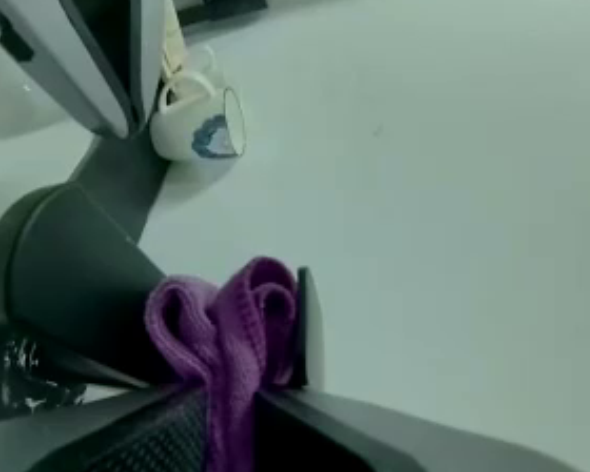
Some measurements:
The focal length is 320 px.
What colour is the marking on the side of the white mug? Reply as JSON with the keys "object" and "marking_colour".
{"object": "mug", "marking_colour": "blue"}

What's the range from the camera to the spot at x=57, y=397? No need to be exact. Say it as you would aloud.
seven inches

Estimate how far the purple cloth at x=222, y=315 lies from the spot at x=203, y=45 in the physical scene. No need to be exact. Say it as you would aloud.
twenty-eight inches

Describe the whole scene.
A dark gripper holds a bunched-up purple cloth above a pale, mostly empty surface. A white mug with a blue design lies near the top left, close to some dark and grey mechanical parts.

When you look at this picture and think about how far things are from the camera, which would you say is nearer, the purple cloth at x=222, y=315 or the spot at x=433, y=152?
the purple cloth at x=222, y=315

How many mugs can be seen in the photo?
One mug

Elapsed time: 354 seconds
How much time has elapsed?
The elapsed time is 354 seconds.

